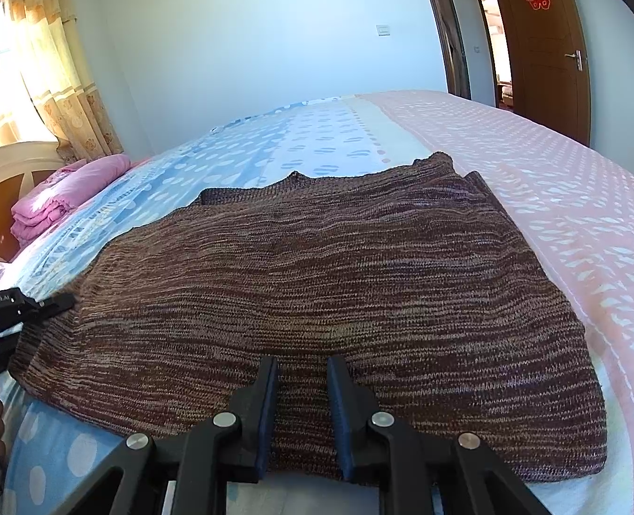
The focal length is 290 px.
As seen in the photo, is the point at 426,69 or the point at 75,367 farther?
the point at 426,69

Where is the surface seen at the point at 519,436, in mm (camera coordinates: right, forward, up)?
(70, 65, -57)

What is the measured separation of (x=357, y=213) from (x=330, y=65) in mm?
2102

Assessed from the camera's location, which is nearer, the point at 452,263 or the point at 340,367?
the point at 340,367

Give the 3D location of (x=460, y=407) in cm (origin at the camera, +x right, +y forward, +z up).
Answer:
(5.2, 8.3, -5.1)

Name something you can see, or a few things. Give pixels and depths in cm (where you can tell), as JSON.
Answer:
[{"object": "brown door", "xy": [546, 51]}, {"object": "brown marled knit sweater", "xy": [344, 267], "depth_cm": 15.3}, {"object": "folded pink blanket", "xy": [57, 192]}, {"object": "blue dotted sheet", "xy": [297, 141], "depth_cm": 47.2}, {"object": "pink patterned sheet", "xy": [579, 211]}]

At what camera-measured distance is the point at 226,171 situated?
0.426 m

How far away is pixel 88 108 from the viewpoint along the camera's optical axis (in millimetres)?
1270

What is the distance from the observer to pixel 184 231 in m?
0.231

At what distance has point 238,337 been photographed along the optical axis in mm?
128

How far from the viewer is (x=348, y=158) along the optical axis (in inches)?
13.32

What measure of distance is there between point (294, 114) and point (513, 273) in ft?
2.731

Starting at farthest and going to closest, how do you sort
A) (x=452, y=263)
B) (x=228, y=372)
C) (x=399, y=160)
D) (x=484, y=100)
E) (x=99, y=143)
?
(x=484, y=100) → (x=99, y=143) → (x=399, y=160) → (x=452, y=263) → (x=228, y=372)

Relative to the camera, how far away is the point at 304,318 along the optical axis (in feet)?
0.431

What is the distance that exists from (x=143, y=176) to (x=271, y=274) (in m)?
0.741

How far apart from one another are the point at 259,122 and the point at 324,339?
94.9cm

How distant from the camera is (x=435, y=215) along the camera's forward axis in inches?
6.83

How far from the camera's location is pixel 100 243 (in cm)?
35.9
